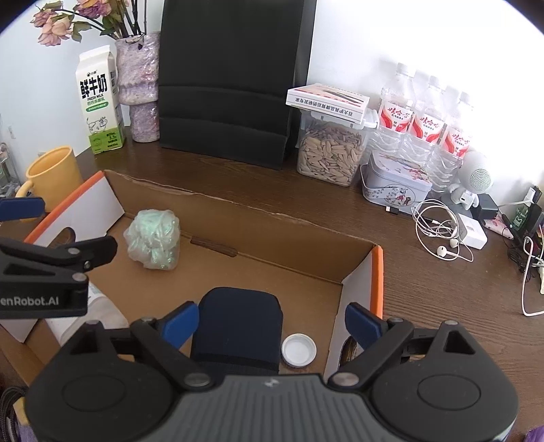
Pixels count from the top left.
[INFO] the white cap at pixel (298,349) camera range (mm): 202
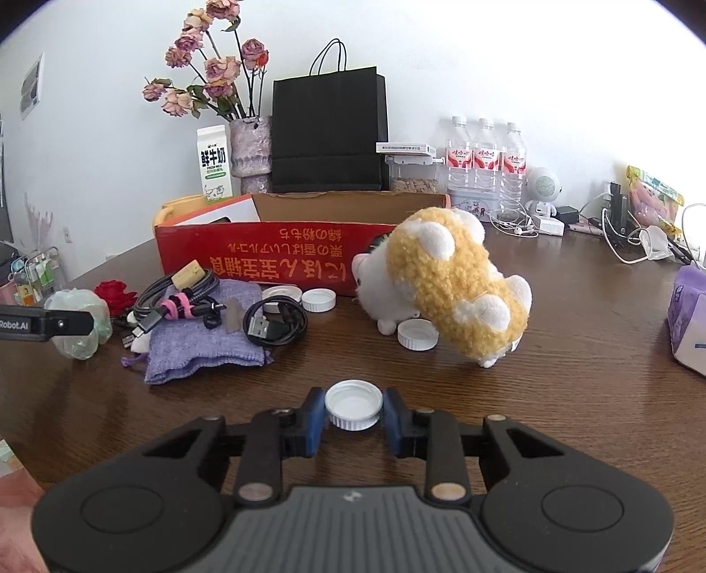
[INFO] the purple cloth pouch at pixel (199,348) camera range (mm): 204
